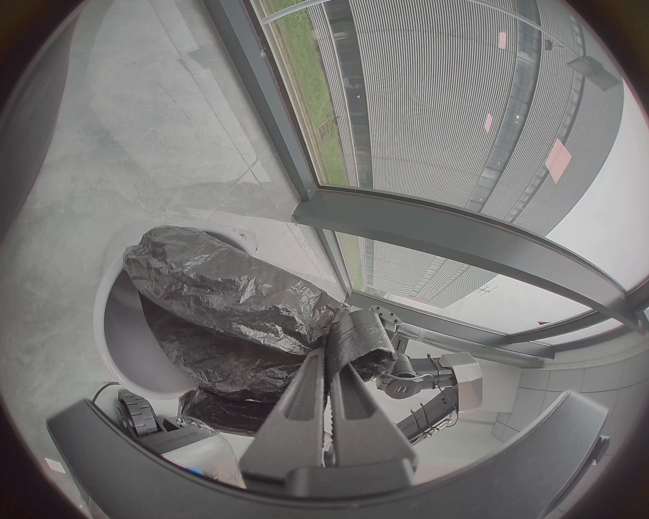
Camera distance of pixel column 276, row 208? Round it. about 23 inches
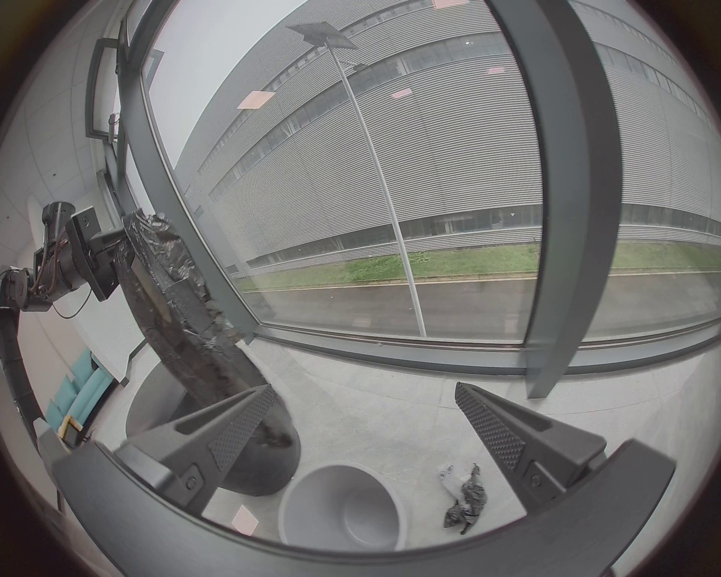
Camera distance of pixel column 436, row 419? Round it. about 19 inches
